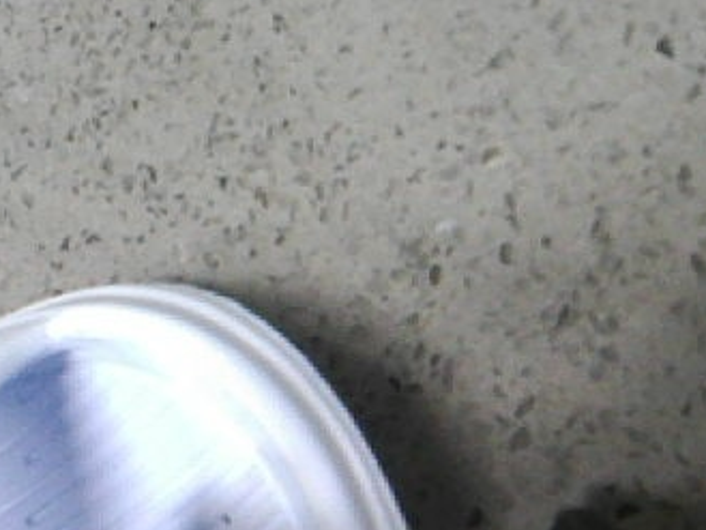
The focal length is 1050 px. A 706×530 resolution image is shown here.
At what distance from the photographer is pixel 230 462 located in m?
0.132

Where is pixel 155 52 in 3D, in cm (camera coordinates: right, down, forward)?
(-3.5, -3.8, 18.8)

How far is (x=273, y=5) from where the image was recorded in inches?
6.97

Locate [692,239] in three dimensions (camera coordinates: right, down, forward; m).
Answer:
(0.042, -0.003, 0.133)

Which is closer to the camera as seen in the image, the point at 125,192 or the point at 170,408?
the point at 170,408

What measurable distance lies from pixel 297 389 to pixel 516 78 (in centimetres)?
5.8

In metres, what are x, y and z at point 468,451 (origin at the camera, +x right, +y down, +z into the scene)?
(0.015, 0.025, 0.139)

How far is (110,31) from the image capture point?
195 mm

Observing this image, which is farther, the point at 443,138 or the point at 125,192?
the point at 125,192

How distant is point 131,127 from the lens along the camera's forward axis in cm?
18.6

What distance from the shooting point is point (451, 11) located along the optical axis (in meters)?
0.160

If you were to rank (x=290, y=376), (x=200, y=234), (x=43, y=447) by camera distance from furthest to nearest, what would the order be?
(x=200, y=234)
(x=43, y=447)
(x=290, y=376)

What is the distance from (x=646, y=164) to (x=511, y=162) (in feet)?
0.061

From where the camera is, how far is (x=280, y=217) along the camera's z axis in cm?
16.5

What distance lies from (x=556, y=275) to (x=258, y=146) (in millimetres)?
56

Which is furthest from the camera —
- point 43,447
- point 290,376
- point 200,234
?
point 200,234

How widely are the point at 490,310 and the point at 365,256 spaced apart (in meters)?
0.022

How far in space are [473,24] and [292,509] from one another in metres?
0.077

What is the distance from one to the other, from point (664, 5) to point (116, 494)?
0.100m

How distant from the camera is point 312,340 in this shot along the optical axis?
0.156m

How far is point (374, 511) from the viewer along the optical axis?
0.114m

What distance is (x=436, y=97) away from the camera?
0.515ft
